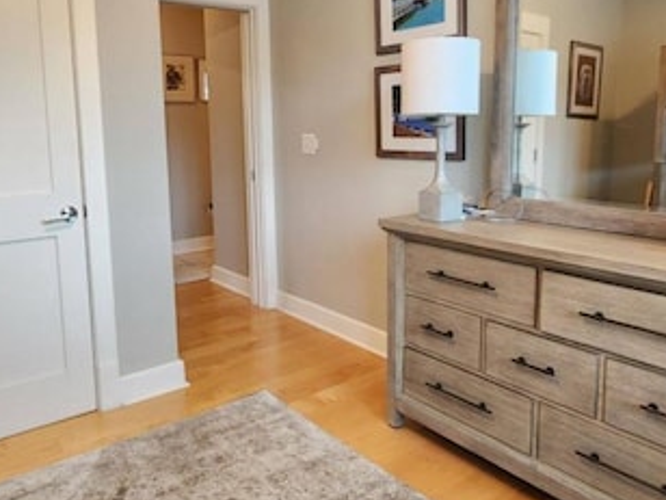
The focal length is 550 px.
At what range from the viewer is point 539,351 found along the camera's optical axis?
1828mm

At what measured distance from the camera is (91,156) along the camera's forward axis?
237 cm

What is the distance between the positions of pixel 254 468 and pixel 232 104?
275 cm

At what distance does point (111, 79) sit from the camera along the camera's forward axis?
238cm

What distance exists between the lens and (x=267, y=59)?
3.46m

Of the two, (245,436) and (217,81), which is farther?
(217,81)

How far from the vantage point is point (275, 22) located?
11.1ft

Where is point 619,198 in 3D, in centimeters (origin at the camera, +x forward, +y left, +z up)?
(196, -101, 20)

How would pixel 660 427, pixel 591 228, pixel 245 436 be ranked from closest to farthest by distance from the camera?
pixel 660 427 < pixel 591 228 < pixel 245 436

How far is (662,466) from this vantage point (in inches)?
63.0

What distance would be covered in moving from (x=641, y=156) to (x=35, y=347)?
8.25 ft

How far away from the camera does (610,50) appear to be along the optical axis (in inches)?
76.3

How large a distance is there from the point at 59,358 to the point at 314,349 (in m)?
1.36

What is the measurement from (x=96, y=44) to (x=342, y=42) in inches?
52.5

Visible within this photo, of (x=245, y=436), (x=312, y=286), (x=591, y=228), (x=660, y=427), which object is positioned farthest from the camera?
(x=312, y=286)

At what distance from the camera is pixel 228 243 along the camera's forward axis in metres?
4.52

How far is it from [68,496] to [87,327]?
0.75 meters

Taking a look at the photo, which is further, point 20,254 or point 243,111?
point 243,111

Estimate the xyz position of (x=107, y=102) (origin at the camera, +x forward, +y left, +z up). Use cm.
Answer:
(238, 101, 67)

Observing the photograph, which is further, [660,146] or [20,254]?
[20,254]

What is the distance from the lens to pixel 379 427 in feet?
8.05

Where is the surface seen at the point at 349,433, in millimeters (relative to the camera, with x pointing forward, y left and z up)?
(2406, -64, -752)

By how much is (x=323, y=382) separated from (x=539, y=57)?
1.82 metres
